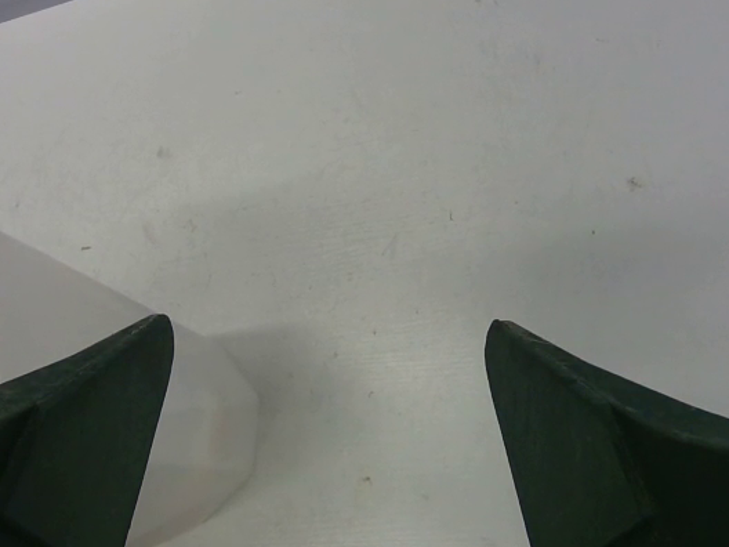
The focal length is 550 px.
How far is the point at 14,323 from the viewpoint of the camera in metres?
0.204

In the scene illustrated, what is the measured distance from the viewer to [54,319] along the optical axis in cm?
22.6

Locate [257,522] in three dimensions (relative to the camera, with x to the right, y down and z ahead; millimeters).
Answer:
(-85, 199, 432)

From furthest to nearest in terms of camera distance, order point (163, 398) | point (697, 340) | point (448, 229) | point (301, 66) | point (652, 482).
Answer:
point (301, 66) > point (448, 229) > point (697, 340) > point (163, 398) > point (652, 482)

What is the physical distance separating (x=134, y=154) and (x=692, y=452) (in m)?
0.600

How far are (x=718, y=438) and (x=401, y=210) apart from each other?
41.2cm

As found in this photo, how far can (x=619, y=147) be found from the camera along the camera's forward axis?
44.3 centimetres

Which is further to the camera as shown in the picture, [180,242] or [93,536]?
[180,242]

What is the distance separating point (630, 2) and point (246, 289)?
42.3 centimetres

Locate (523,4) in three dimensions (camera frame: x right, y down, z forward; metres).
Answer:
(0.148, -0.249, 0.503)

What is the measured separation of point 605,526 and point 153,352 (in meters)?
0.102

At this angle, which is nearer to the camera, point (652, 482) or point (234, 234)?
point (652, 482)

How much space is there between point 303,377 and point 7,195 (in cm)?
42.8

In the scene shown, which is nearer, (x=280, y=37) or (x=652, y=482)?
(x=652, y=482)

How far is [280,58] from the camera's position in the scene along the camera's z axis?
557 mm

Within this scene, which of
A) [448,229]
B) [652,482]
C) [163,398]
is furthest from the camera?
[448,229]

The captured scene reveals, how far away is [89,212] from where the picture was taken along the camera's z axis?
0.564m

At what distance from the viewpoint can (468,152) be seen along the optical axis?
1.558 feet

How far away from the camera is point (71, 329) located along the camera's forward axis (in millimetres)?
232

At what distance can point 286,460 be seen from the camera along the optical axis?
44.0 cm

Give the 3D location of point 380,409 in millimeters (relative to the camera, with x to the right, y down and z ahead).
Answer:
(12, 107, 432)

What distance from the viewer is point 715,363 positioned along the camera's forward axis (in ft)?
1.261

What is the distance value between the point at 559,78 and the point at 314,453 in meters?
0.379
